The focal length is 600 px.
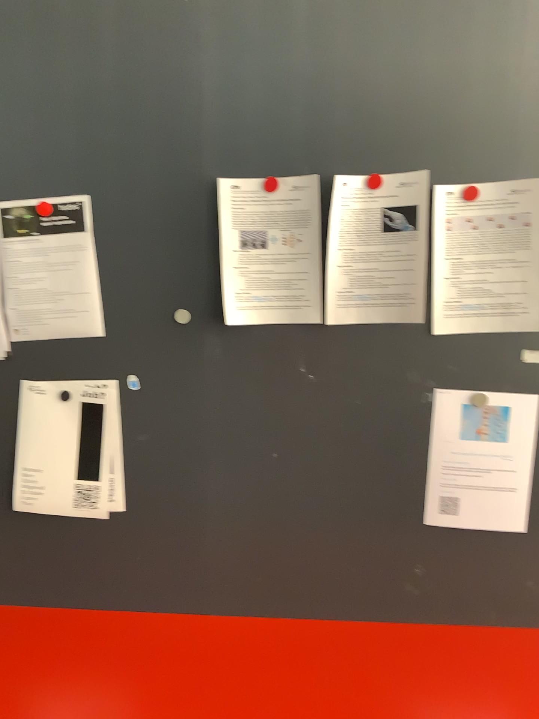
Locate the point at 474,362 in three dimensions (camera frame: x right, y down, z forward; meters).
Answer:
(0.43, 0.02, 1.25)

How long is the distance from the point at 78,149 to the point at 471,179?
0.81 meters

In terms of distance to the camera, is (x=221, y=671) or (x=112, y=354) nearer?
(x=221, y=671)

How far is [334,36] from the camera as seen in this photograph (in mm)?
1183

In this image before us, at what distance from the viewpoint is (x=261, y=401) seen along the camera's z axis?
1.29 m

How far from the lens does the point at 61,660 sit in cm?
119

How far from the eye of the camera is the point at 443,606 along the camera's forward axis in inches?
52.0

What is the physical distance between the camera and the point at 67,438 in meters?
1.33

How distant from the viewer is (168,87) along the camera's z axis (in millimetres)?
1216

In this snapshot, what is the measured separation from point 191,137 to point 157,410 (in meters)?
0.58

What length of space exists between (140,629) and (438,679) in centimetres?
61

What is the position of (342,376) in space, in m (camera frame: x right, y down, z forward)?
(0.16, 0.05, 1.27)

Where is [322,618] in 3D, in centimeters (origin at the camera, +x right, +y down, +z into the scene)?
(12, 59, 134)

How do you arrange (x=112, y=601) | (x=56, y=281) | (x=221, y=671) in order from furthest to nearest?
(x=112, y=601)
(x=56, y=281)
(x=221, y=671)

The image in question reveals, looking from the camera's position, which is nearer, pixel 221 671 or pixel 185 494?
pixel 221 671

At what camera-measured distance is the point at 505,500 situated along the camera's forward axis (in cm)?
128

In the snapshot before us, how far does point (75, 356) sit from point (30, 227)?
29 centimetres

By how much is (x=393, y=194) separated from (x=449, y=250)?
16 cm

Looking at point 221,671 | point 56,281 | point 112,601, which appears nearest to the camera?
point 221,671

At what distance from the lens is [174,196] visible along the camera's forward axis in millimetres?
1243

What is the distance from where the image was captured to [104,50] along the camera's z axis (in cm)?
122

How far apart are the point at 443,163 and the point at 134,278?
678 millimetres
